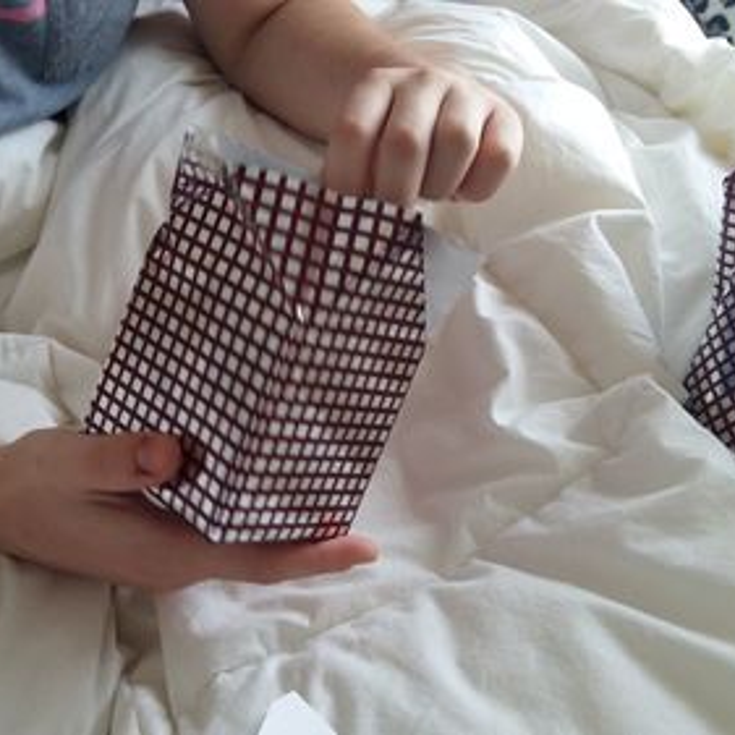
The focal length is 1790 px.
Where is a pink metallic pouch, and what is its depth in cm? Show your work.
Position in the image: (270, 349)
Edges: (249, 537), (286, 176)
Apparent span = sqrt((286 - 249)**2 + (537 - 176)**2) = 363 px
Real span ~ 15.0 cm
Distance = focal length * real span / apparent span = 1790 * 15.0 / 363 = 74.0 cm
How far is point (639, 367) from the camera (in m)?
0.903
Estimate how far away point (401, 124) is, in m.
0.750
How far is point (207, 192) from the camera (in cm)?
74.2
